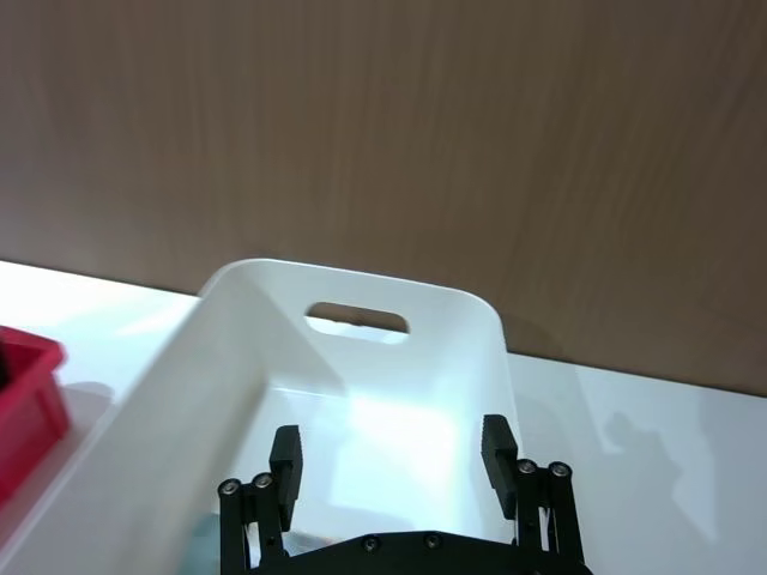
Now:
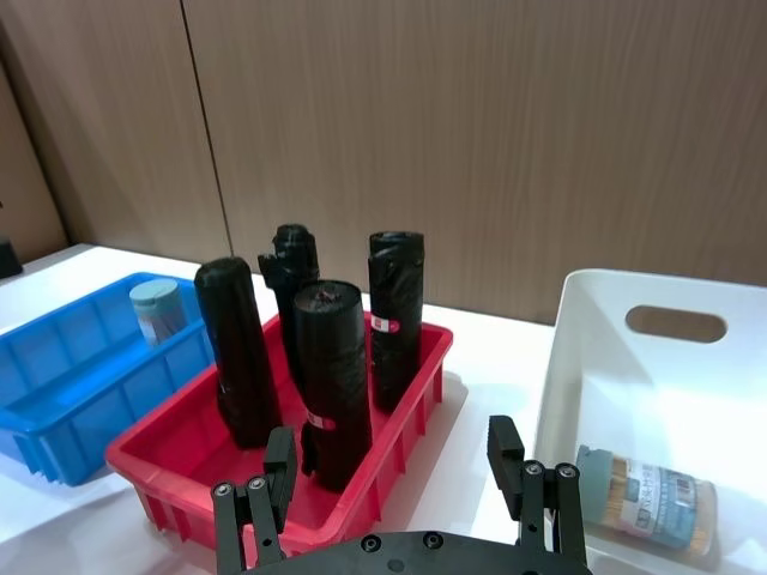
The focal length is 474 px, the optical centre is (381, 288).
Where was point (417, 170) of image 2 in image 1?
[58, 102]
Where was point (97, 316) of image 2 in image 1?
out of view
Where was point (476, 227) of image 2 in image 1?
[153, 186]
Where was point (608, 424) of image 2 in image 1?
hidden
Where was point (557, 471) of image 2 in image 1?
on the gripper
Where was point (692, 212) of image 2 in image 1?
[393, 183]
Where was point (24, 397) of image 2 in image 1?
out of view
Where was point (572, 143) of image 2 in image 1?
[251, 82]
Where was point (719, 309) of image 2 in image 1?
[399, 308]
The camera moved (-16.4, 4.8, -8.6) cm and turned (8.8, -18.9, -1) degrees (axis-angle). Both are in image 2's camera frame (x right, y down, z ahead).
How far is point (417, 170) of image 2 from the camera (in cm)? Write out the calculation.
Same point in image 1: (58, 102)
Lens distortion: small
Without the rotation = (58, 102) rotated by (-8.8, 18.9, 1) degrees = (261, 198)
Parallax in x = 261 - 417 = -156 px
Pixels from centre = 261 - 381 = -120 px
Depth = (focal length * move right - pixels from centre * move ahead) / parallax = (474 * (-16.4) - (-120) * (-8.6)) / (-156) = (-7773.6 - 1032) / (-156) = -8805.6 / (-156) = 56.4 cm
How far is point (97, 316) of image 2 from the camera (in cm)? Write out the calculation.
Same point in image 1: out of view, so can't triangulate
Depth ~ 53.2 cm
